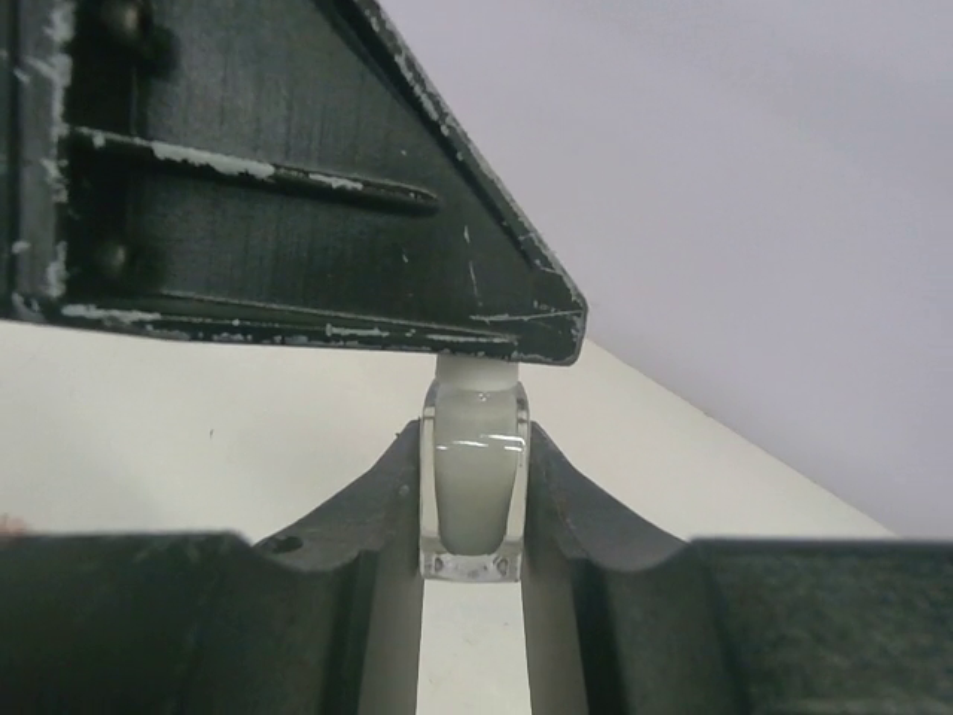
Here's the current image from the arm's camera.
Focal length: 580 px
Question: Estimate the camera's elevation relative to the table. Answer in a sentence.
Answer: The camera is at 48.1 cm.

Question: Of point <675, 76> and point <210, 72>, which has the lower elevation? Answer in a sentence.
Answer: It's point <675, 76>.

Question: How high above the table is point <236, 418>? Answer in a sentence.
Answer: It's 0.0 cm up.

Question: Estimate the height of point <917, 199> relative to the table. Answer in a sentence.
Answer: It's 33.4 cm up.

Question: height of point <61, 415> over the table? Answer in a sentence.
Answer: Its height is 0.0 cm.

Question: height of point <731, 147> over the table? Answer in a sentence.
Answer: Its height is 30.3 cm.

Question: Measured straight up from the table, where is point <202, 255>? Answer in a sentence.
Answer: It's 42.5 cm up.

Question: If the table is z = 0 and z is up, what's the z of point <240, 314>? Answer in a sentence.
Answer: It's 41.8 cm up.

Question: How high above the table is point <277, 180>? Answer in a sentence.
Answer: Its height is 43.3 cm.

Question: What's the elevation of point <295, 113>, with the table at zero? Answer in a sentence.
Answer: Its height is 44.1 cm.

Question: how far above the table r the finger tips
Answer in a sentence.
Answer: I'd estimate 36.7 cm.

